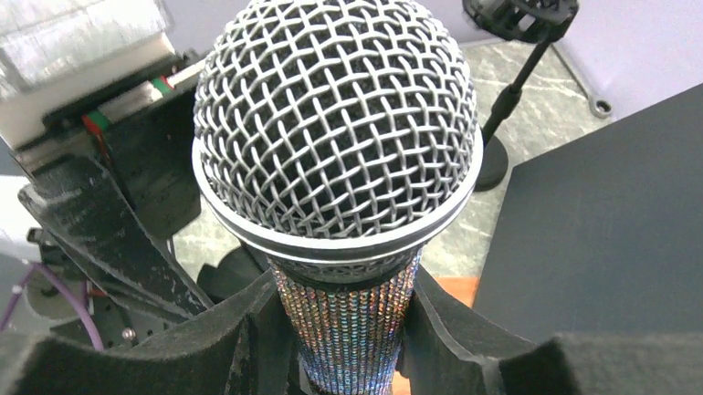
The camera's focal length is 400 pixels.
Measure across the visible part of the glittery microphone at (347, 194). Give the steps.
Actual size ≈ 4.9 cm
Endpoints: (195, 135), (439, 230)
Apparent size = √((439 − 195)² + (230 − 135)²) = 262 px
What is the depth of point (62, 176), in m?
0.115
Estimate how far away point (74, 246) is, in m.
0.119
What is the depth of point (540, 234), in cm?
43.6
